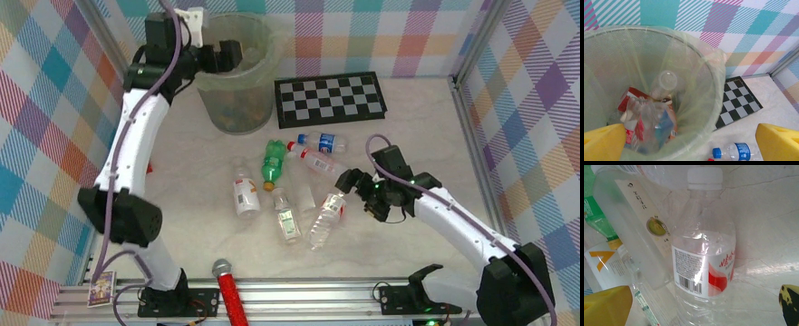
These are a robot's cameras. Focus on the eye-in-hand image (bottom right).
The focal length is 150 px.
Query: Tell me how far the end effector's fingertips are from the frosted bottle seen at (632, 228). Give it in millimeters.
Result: 143 millimeters
